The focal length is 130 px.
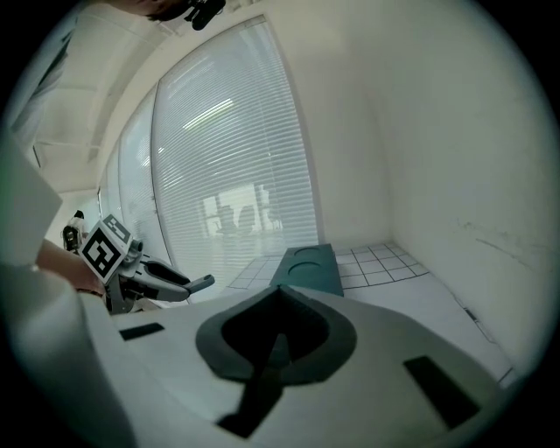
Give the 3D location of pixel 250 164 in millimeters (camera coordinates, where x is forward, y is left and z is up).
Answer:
(525, 125, 244)

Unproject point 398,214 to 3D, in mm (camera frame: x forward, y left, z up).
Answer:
(363, -404, 24)

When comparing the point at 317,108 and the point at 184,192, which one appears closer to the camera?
the point at 317,108

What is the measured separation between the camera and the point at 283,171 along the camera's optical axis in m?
0.498

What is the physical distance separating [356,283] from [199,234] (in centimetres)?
75.6

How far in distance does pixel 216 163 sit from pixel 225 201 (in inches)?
7.57

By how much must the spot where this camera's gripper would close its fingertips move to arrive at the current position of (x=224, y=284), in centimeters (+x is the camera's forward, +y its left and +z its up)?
(58.6, 31.7, -31.2)

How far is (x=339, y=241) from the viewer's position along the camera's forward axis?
47.5cm

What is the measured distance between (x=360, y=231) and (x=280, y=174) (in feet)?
1.226

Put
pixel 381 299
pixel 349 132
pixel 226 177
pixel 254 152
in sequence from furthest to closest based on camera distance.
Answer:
pixel 226 177 > pixel 254 152 > pixel 349 132 > pixel 381 299

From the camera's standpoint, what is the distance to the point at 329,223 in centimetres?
47.3

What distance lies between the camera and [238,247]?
2.022ft

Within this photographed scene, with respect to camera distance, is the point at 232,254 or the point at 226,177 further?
the point at 232,254

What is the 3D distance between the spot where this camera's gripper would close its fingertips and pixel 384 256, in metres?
0.418

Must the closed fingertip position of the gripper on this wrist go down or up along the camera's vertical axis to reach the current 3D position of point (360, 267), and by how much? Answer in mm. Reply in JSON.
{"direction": "down", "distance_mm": 80}

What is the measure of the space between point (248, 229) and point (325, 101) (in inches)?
24.19

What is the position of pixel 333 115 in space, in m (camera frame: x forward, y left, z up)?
(0.390, -0.197, 0.390)

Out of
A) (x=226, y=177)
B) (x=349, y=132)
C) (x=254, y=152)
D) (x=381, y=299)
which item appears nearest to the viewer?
(x=381, y=299)

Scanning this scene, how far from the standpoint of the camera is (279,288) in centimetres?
9.9

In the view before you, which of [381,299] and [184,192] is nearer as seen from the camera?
[381,299]

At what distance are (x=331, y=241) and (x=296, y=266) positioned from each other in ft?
0.743

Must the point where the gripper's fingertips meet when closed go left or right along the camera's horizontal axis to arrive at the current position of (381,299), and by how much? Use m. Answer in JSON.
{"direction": "right", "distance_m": 0.216}

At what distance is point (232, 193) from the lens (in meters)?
0.572

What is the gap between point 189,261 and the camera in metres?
0.746

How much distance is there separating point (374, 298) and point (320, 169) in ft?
1.381

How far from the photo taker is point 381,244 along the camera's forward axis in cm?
42.2

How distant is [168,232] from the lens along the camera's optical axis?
76.6cm
